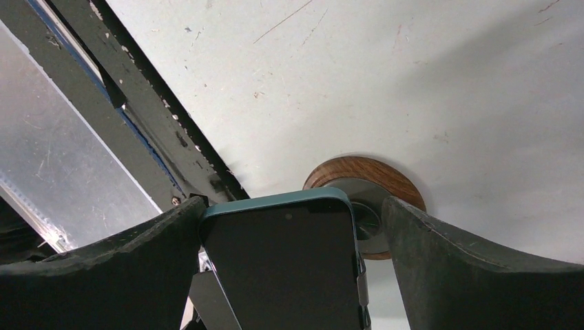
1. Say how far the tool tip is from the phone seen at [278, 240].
Approx. 2.1 centimeters
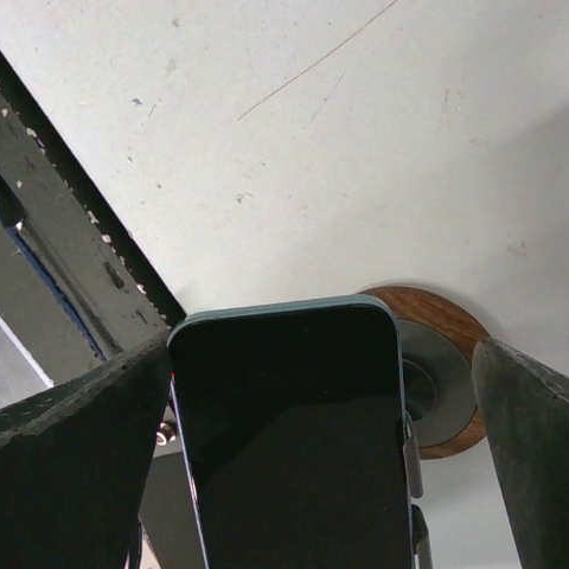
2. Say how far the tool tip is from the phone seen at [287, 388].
Approx. 1.6 centimeters
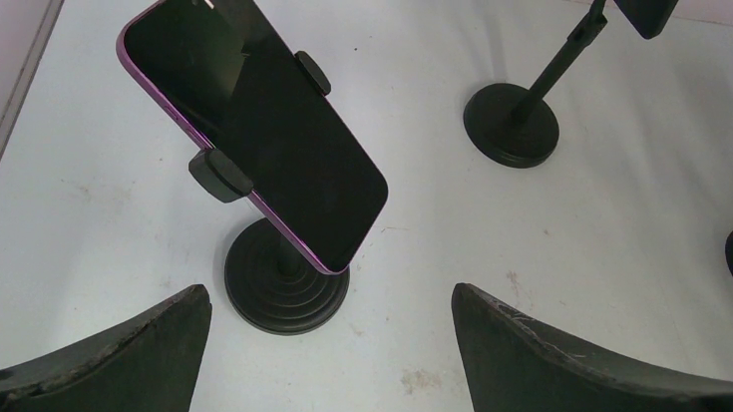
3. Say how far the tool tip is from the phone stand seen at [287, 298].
Approx. 22.8 centimeters
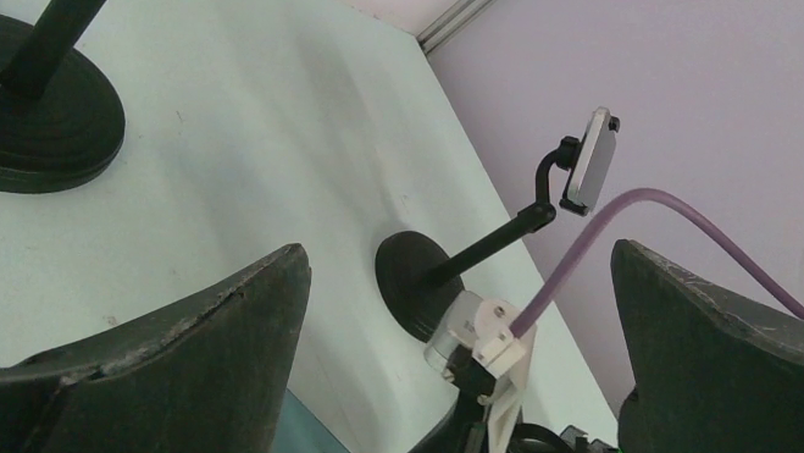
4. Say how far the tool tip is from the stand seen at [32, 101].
Approx. 28.1 centimeters
